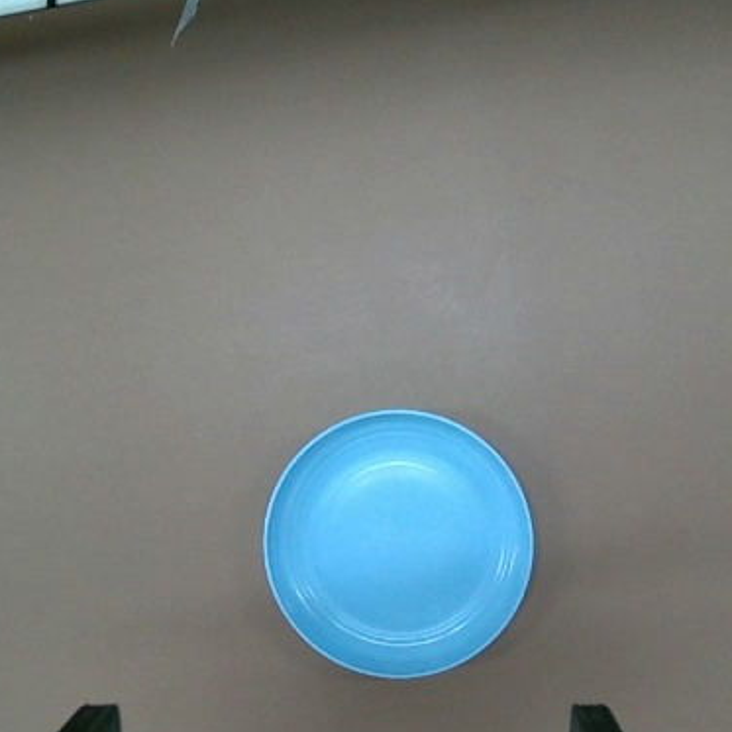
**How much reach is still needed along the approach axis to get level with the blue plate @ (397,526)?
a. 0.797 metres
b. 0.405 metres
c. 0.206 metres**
b. 0.405 metres

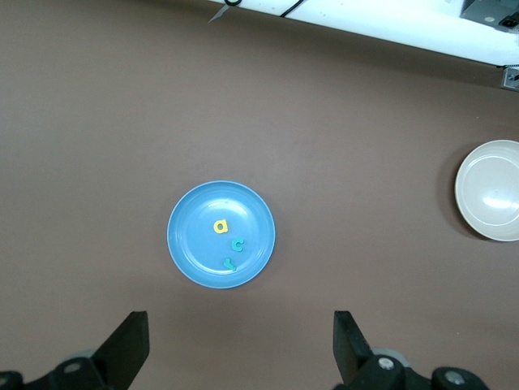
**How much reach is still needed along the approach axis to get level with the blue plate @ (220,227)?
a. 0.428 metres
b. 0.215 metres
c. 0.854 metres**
a. 0.428 metres

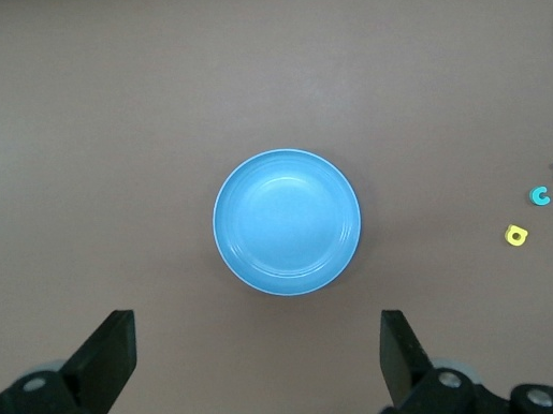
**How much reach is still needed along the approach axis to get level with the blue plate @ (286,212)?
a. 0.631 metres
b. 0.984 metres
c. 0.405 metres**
c. 0.405 metres

